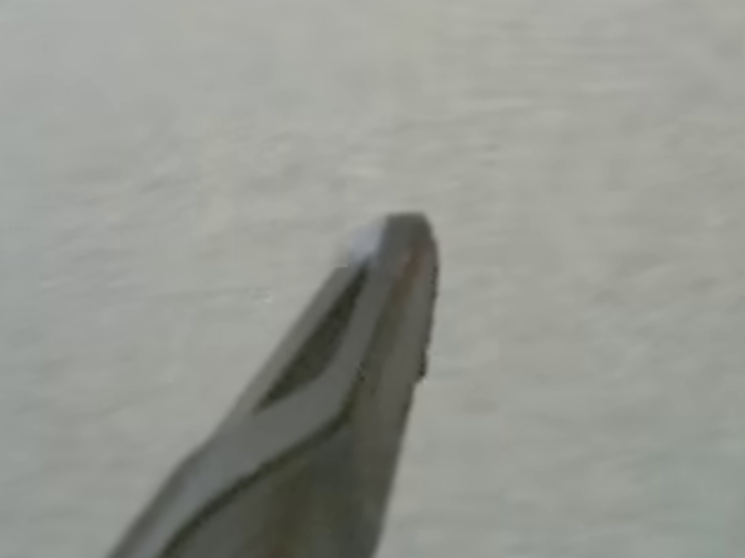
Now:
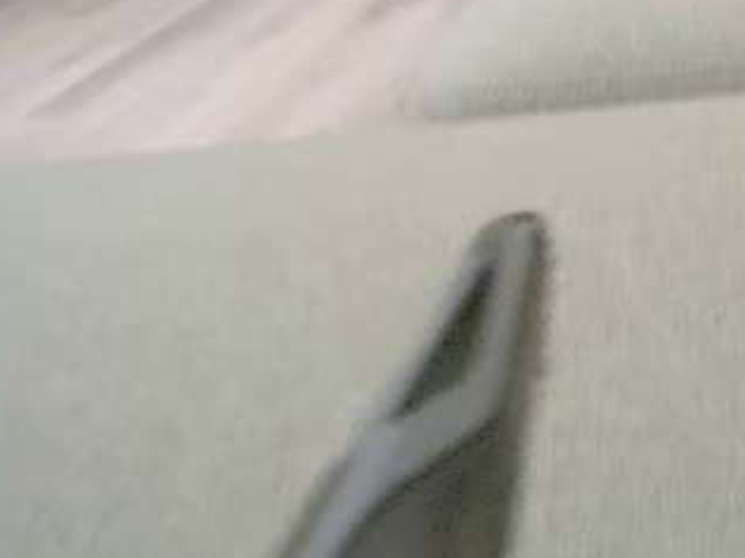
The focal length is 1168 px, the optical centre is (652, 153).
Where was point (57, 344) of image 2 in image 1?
out of view
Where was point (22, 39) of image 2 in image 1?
out of view
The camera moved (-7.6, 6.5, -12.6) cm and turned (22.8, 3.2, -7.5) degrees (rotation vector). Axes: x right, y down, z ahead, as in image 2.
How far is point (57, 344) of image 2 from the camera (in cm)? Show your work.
Same point in image 1: out of view, so can't triangulate
Depth by eye ~ 37.0 cm
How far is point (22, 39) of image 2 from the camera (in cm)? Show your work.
Same point in image 1: out of view, so can't triangulate
Depth by eye ~ 231.2 cm
